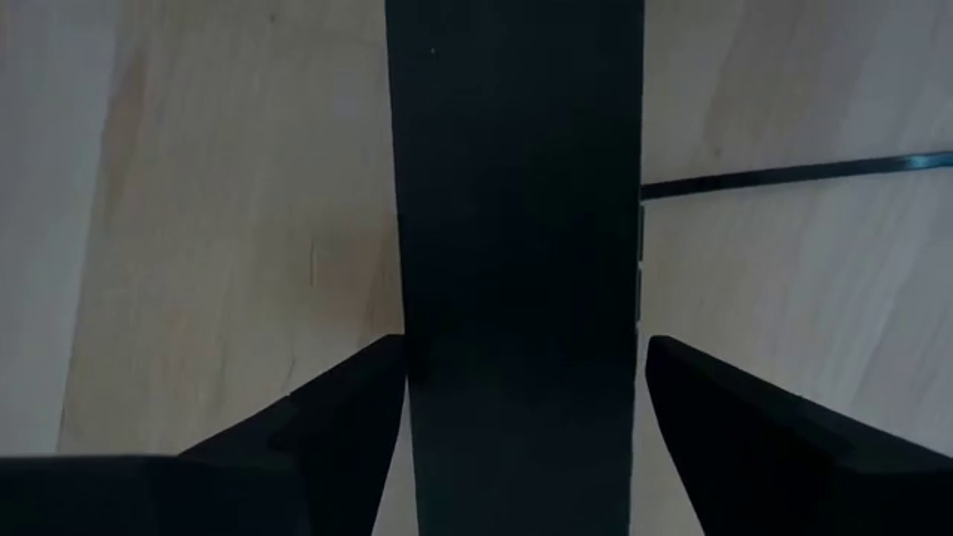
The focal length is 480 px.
If the fingertips moved straight toward the ziptie @ (788, 170) and could travel 50 mm, would they fall short of it?
(a) Yes
(b) No
a
Seen from the wrist camera, is moving the ziptie @ (788, 170) toward the strip @ (512, 224) a move to the right or to the left?
(a) left
(b) right
a
From where the camera sits, is the strip @ (512, 224) farther or closer than the ziptie @ (788, 170)?
(a) closer
(b) farther
a
For the gripper to avoid the strip @ (512, 224), is the correct image-space direction down or up?
(a) down
(b) up
a
